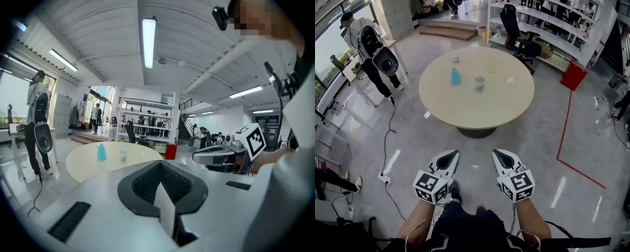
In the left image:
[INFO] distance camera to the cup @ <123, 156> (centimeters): 58.2
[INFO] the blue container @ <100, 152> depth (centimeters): 51.8
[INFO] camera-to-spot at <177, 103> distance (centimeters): 302.1
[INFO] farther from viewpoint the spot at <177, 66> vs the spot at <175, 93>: spot at <175, 93>
